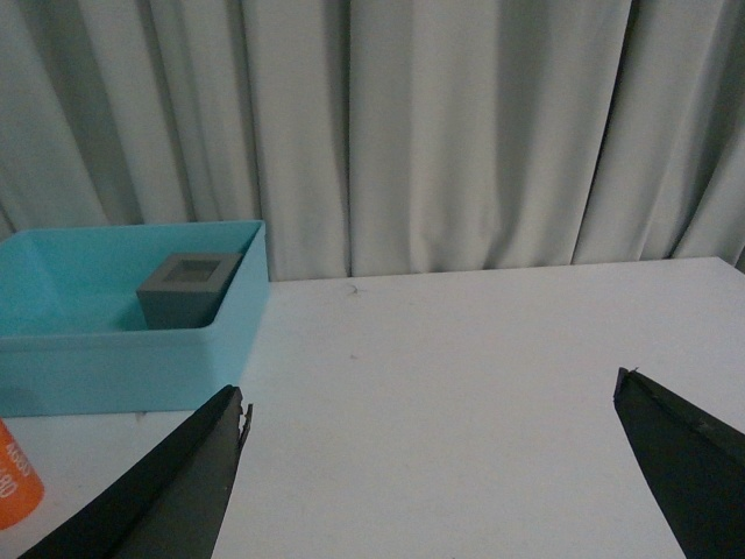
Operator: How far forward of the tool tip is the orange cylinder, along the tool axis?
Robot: roughly 14.7 cm
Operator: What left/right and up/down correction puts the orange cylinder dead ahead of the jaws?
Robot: 27.5 cm to the left, then 23.9 cm down
